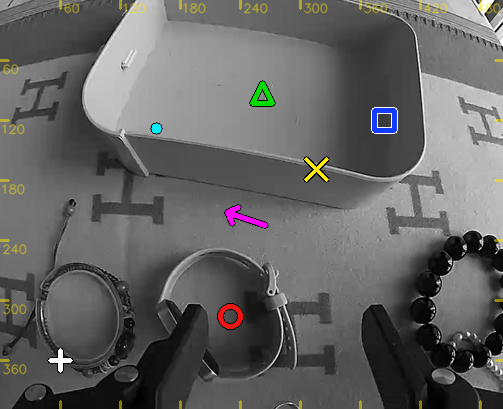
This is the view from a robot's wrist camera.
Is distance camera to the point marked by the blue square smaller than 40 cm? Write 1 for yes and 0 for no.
1
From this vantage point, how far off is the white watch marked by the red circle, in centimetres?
16.1 cm
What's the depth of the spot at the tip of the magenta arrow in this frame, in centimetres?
17.8 cm
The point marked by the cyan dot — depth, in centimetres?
19.1 cm
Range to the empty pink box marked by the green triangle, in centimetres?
19.9 cm
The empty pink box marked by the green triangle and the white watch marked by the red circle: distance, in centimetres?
13.4 cm
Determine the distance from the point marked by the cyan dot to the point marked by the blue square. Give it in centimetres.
14.1 cm
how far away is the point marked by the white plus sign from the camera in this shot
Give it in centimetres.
14.6 cm
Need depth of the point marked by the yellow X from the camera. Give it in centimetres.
13.8 cm
